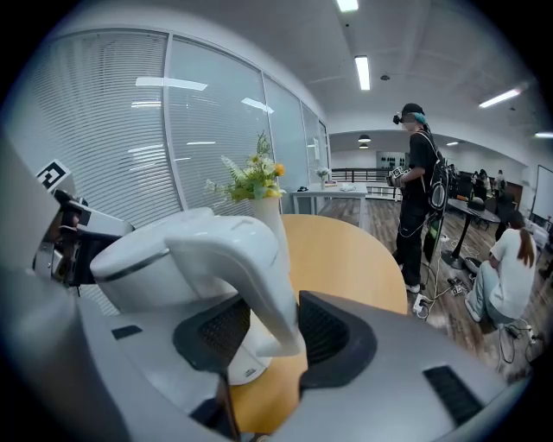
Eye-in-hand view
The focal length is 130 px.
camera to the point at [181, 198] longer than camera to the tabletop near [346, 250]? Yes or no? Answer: Yes
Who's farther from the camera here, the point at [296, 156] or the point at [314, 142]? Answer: The point at [314, 142]
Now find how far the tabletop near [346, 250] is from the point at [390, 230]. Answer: 2.06 m
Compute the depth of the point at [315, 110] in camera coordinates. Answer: 2.28 m
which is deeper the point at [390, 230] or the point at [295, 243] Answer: The point at [390, 230]
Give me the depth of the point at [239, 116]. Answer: 0.93 m
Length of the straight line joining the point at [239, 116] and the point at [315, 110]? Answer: 2.40 m
